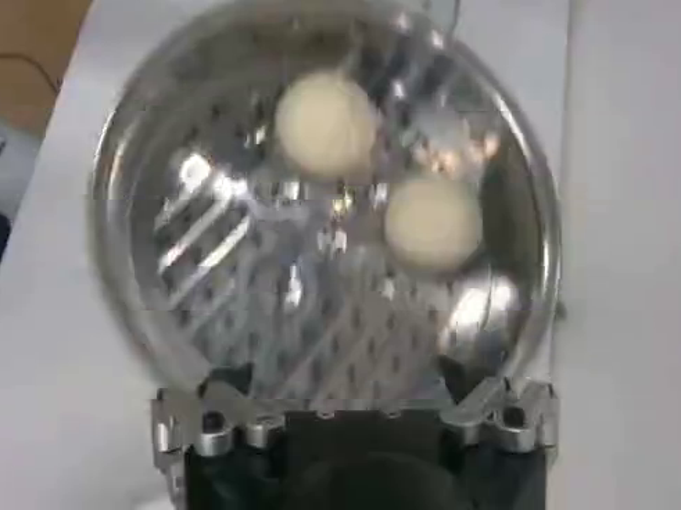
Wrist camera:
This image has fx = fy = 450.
Question: the camera and the spot at pixel [72, 178] less than 92 cm apart? Reply YES or NO.
Answer: YES

Question: What is the direct line distance between the spot at pixel [617, 257] and the steamer at [158, 277] in centimetres? Round it.
Answer: about 49 cm

Question: please estimate depth for the steamer at [158, 277]
Give it in centimetres. Round it.
Answer: about 30 cm

